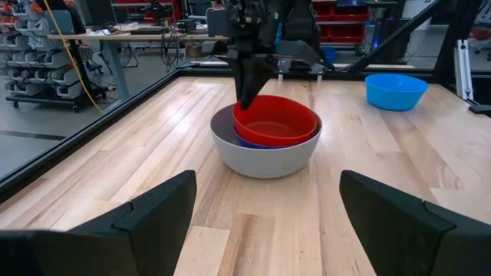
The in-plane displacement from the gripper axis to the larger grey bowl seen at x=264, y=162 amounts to 1.0 cm right and 7.7 cm down.
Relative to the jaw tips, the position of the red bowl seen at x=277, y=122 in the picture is higher.
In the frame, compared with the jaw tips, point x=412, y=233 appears lower.
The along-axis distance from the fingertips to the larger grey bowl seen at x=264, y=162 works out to 18.6 cm.
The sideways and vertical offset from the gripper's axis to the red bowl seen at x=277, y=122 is 3.6 cm right and 5.3 cm down.
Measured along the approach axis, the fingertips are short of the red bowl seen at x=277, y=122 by 28.5 cm.
